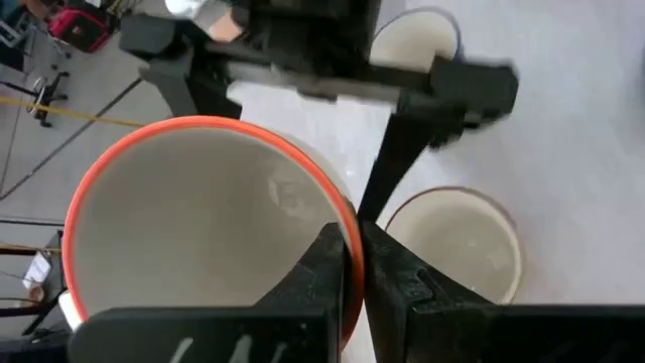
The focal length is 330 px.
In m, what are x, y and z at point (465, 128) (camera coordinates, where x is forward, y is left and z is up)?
(0.138, -0.059, 0.024)

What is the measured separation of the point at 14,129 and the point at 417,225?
5.345 m

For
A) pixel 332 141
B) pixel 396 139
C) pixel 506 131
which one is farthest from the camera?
pixel 332 141

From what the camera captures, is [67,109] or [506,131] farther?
[67,109]

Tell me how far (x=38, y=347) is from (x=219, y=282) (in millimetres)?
2392

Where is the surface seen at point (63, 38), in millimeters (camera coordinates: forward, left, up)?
(3183, 2577, 1441)

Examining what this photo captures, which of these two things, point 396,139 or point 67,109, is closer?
point 396,139

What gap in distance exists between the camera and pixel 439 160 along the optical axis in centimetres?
35.0

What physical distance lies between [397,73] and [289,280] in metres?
0.114

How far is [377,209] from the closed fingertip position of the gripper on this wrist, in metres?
0.042

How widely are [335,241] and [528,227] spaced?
27.4cm

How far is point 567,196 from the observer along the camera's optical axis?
0.924 ft

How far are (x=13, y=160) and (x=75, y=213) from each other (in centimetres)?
521.5

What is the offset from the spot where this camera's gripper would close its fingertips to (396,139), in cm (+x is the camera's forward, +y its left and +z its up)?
(2.9, -2.0, 3.8)

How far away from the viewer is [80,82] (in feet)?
10.989

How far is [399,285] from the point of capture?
66 mm

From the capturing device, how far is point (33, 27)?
12.322 ft

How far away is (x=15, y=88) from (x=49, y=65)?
1.428 feet

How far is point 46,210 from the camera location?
3000 millimetres

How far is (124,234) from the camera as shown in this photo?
112mm

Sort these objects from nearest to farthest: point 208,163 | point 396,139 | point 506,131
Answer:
1. point 208,163
2. point 396,139
3. point 506,131

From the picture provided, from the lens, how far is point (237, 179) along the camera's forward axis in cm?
12.3

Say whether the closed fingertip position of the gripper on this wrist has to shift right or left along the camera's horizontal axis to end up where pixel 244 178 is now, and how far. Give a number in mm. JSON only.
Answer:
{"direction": "left", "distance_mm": 40}

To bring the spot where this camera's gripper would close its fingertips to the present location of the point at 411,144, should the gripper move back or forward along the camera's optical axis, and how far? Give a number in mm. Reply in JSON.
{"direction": "forward", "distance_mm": 28}

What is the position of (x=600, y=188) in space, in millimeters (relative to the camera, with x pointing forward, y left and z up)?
(271, -231, -3)

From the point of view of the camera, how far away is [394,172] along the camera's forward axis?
0.471 feet

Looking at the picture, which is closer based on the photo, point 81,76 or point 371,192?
point 371,192
